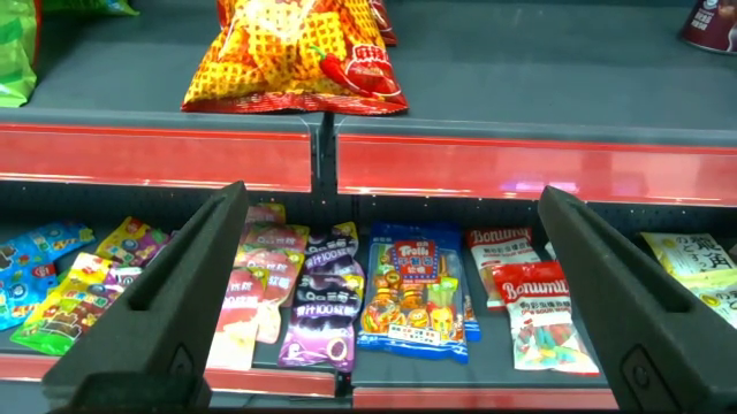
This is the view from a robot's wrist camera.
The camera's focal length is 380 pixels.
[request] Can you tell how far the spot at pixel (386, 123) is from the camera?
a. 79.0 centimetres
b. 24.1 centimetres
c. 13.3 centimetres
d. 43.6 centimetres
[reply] b. 24.1 centimetres
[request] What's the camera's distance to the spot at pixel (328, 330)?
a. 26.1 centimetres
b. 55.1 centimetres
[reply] b. 55.1 centimetres
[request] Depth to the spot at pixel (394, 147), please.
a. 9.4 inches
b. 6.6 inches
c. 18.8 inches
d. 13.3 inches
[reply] a. 9.4 inches
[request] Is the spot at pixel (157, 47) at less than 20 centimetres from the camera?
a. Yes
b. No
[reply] b. No
